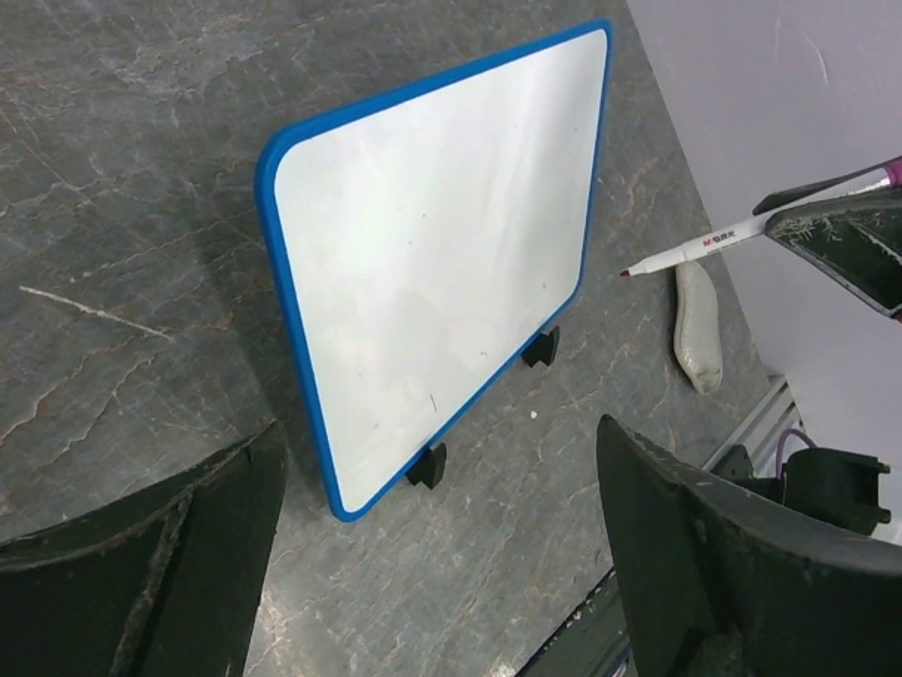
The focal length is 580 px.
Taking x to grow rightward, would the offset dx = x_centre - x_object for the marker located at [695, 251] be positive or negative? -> Negative
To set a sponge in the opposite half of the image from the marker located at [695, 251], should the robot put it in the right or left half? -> Left
